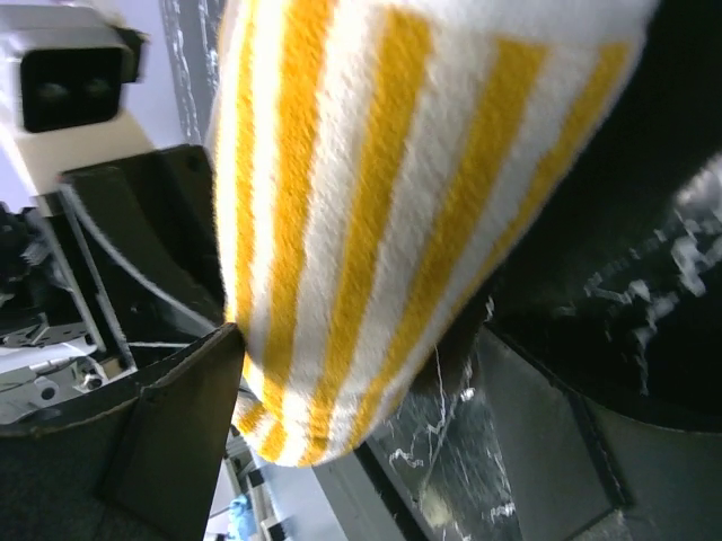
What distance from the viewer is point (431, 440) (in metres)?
0.207

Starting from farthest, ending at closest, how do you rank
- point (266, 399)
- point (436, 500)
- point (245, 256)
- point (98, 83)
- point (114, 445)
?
point (436, 500) > point (98, 83) > point (266, 399) > point (245, 256) > point (114, 445)

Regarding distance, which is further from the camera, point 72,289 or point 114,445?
point 72,289

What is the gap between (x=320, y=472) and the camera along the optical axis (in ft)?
1.303

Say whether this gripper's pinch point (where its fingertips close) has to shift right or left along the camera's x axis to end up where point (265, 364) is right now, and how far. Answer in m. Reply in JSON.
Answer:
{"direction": "left", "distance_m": 0.030}

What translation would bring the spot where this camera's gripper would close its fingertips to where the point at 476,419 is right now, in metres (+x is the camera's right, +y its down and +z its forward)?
(0.045, 0.037, 0.021)

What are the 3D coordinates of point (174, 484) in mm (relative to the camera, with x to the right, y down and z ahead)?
(-41, 45, 94)

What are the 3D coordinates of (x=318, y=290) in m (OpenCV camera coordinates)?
(-0.012, 0.004, 0.111)

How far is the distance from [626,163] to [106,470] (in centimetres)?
11.6

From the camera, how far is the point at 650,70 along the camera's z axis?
0.087 metres

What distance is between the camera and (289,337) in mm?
127

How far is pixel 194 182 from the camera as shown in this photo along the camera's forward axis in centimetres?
20.3

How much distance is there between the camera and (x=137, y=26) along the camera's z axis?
1.850 feet

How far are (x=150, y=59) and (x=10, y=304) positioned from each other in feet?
1.522

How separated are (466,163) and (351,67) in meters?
0.026

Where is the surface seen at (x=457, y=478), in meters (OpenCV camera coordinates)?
(0.041, 0.090, 0.194)

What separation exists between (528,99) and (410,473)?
0.706 feet

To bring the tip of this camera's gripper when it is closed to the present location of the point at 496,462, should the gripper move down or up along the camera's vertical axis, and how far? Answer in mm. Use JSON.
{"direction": "down", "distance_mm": 51}

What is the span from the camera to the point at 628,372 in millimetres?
108

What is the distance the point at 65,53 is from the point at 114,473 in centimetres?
16.4

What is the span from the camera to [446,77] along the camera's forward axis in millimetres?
72

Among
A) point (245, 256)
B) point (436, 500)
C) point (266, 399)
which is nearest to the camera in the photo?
point (245, 256)

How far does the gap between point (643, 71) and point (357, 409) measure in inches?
4.75

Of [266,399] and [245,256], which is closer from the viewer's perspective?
[245,256]

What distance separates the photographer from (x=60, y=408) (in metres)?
0.081

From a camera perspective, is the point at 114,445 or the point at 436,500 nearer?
the point at 114,445

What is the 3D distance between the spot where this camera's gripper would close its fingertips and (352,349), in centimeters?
2.6
